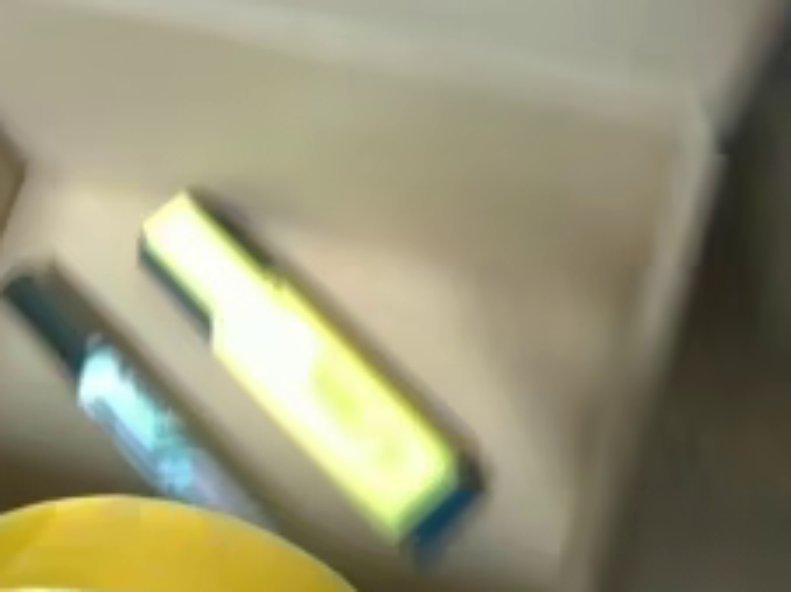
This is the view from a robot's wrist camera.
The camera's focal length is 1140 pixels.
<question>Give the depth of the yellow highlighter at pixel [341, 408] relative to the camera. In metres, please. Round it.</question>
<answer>0.29m</answer>
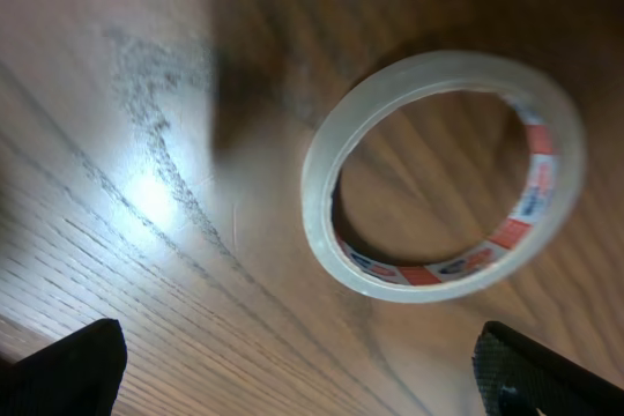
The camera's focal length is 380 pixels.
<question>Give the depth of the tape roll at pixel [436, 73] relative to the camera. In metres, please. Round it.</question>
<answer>0.11m</answer>
